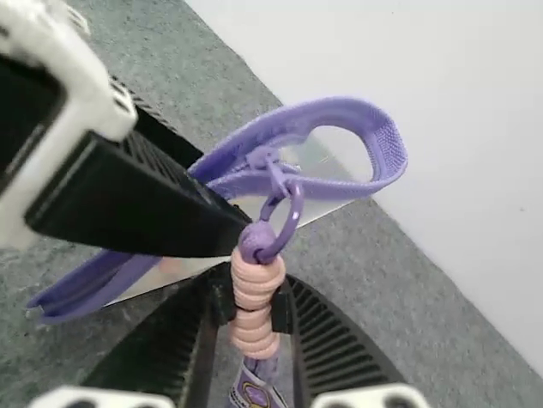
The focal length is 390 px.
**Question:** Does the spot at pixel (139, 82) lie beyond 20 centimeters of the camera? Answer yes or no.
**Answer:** Yes.

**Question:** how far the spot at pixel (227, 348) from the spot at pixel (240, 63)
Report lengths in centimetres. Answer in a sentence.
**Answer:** The estimated distance from the spot at pixel (240, 63) to the spot at pixel (227, 348) is 39.2 centimeters.

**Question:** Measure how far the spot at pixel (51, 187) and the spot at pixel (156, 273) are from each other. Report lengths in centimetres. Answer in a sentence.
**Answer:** The spot at pixel (51, 187) and the spot at pixel (156, 273) sit about 23.6 centimeters from each other.

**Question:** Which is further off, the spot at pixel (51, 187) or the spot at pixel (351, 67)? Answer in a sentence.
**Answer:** Between the spot at pixel (51, 187) and the spot at pixel (351, 67), the greater distance from the camera belongs to the spot at pixel (351, 67).

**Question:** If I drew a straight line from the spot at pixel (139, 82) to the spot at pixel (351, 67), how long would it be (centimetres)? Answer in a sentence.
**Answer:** The vector from the spot at pixel (139, 82) to the spot at pixel (351, 67) has a length of 24.7 centimeters.

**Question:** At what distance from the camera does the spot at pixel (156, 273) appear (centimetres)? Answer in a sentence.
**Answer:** Relative to the camera, the spot at pixel (156, 273) sits at a depth of 30.0 centimeters.

